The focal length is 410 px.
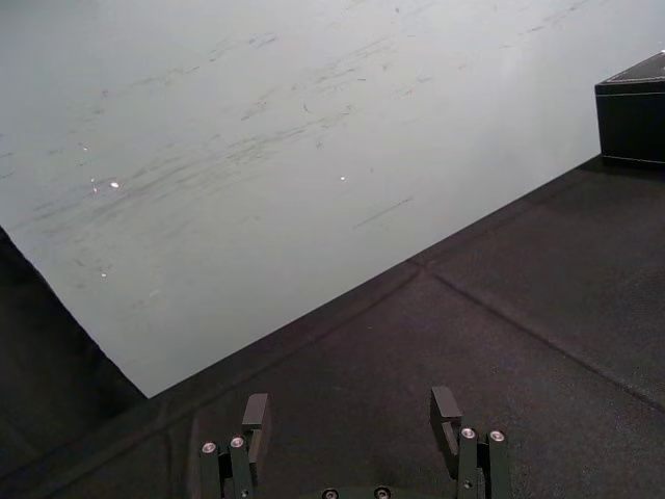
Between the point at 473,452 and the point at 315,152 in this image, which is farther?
the point at 315,152

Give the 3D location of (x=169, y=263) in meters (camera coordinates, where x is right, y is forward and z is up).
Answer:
(-0.258, 0.638, -0.021)

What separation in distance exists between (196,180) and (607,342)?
1.780 feet

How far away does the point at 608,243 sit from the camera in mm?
419

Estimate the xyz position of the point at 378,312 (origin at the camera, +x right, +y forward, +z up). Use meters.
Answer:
(0.050, 0.488, -0.074)

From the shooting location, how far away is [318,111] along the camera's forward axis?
62.8cm

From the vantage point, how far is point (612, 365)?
29.2 centimetres

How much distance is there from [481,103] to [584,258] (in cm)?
37.6

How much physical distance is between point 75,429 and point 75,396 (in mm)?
45

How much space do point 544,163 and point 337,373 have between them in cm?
60.0

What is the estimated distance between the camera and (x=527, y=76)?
0.700 meters

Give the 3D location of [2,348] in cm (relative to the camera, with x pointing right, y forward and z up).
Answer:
(-43.1, 52.8, -12.8)

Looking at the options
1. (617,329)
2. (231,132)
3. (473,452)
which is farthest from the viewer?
(231,132)

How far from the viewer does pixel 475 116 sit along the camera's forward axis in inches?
27.39

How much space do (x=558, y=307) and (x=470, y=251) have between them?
16.4 centimetres

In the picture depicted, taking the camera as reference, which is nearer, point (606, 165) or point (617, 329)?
point (617, 329)

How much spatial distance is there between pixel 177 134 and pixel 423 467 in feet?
1.746

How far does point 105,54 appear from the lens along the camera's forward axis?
56.9 centimetres

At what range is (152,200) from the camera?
61.0cm

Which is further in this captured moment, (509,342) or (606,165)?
(606,165)

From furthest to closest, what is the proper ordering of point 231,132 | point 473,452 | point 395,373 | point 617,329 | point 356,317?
1. point 231,132
2. point 356,317
3. point 395,373
4. point 617,329
5. point 473,452

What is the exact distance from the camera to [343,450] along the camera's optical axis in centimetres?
33.0

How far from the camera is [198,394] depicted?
1.622ft
